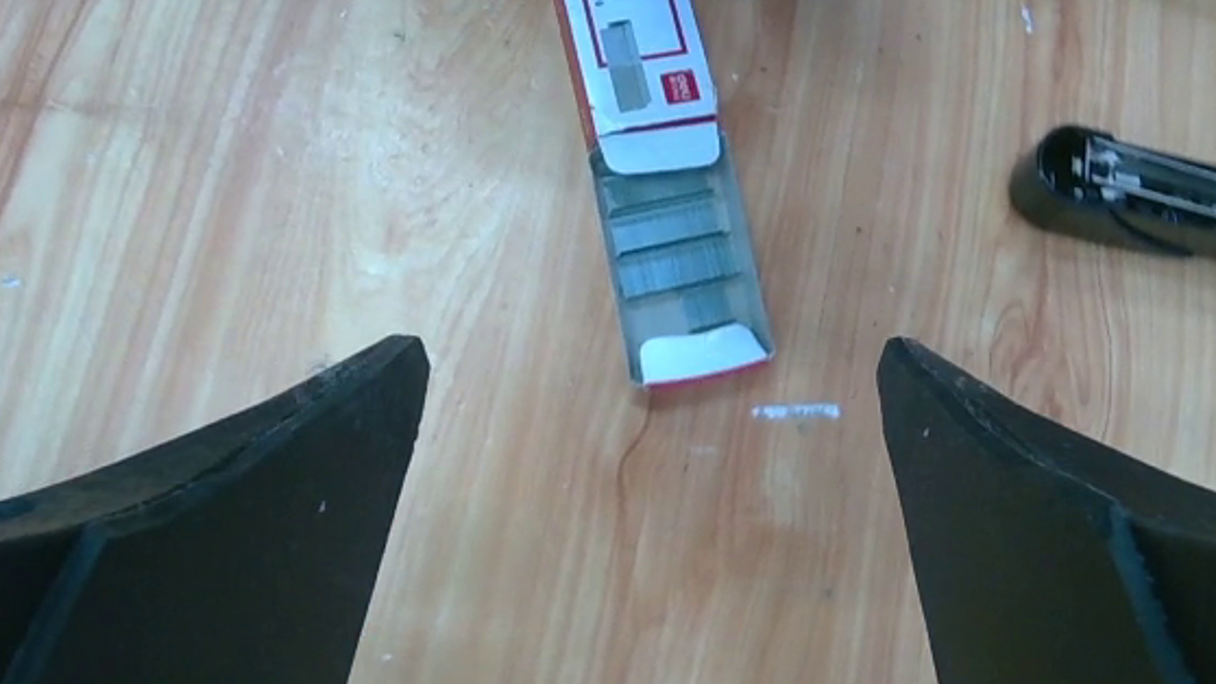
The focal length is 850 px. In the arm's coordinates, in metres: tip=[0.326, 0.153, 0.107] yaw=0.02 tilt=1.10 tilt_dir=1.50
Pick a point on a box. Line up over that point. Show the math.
Box: pixel (670, 201)
Going straight down, the gripper lands at: (599, 393)
Offset right in the picture ≈ 0.019 m
Offset up in the picture ≈ 0.056 m
Picture right, in the arm's axes = (cos(yaw), sin(yaw)) = (cos(0.02), sin(0.02)) = (1.000, 0.020)
Picture up, in the arm's axes = (-sin(yaw), cos(yaw)) = (-0.020, 1.000)
Move = offset right × picture right + offset up × picture up = 0.019 × (1.000, 0.020) + 0.056 × (-0.020, 1.000) = (0.018, 0.056) m
Target = tip + move = (0.326, 0.153) + (0.018, 0.056) = (0.344, 0.209) m
Distance to move = √(0.018² + 0.056²) = 0.059 m
Lined up before moving (within 0.02 m)? 0.059 ≥ 0.02, so no
